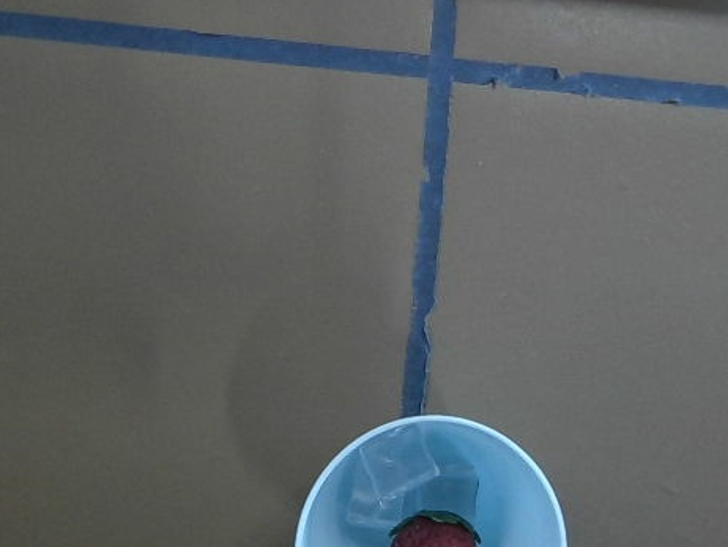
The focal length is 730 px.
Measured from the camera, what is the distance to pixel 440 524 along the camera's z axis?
0.265 metres

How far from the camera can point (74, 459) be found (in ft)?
0.940

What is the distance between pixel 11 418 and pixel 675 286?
0.880 feet

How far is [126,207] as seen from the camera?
0.972 ft

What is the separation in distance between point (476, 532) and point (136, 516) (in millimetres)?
130

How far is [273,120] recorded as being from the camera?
0.300 m

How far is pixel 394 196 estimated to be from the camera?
0.977ft

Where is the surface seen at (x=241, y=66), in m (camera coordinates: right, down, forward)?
(-0.049, -0.083, 0.302)

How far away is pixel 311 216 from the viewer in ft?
0.973

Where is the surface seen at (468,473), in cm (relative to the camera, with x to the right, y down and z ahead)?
(3.9, 7.5, 27.1)

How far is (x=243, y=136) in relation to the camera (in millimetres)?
299

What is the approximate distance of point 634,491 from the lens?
287mm

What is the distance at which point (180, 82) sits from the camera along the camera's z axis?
0.301 m

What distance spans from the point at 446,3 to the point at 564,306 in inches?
5.27

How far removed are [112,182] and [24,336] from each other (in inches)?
2.70

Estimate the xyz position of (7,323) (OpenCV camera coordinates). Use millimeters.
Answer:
(-137, 20, 291)

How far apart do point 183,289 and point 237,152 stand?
0.059m

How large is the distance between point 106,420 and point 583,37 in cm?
24.7
